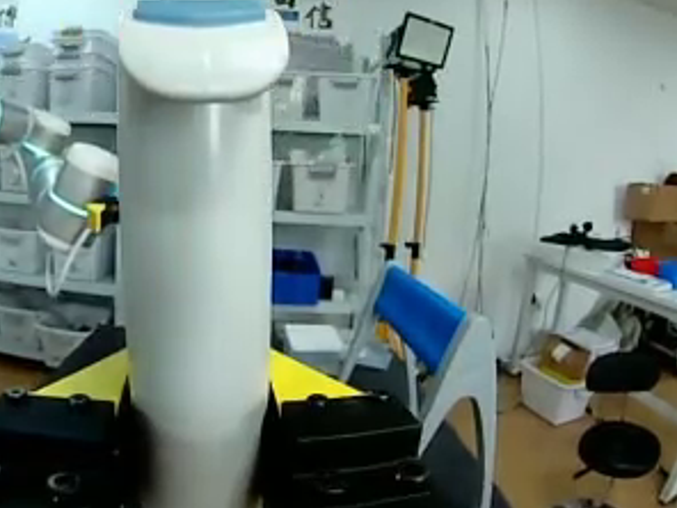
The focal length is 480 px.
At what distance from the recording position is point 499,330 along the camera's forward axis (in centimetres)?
311.5

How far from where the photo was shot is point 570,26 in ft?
9.531

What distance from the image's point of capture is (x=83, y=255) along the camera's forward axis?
2.108 metres

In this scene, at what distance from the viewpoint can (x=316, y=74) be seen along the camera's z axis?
84.34 inches

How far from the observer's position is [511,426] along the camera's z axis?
226.1 cm

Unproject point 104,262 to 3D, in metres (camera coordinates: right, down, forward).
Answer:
(-1.150, 0.061, 2.198)

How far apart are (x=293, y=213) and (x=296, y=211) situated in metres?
0.018

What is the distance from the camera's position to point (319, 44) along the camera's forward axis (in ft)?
8.551

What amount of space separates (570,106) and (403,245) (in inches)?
63.77

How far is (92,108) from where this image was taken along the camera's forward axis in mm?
2008

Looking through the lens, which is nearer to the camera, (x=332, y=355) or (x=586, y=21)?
(x=332, y=355)

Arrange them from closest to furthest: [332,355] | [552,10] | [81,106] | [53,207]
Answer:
[53,207] → [332,355] → [81,106] → [552,10]

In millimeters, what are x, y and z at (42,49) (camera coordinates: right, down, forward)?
(-1446, -1014, 1914)

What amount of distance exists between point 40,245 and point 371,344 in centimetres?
185.4

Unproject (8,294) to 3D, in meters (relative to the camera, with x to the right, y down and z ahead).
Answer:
(-1.821, 0.290, 2.256)

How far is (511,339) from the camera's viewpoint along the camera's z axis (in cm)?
315.0

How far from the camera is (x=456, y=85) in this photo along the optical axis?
9.190ft

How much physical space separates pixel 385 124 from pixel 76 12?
1.955 meters

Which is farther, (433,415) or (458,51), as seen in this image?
(458,51)

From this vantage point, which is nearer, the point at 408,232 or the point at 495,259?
the point at 408,232

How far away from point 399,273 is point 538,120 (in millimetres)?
2743

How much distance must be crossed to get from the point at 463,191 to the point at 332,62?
1097 mm

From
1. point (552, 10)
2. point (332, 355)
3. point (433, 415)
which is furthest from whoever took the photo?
point (552, 10)
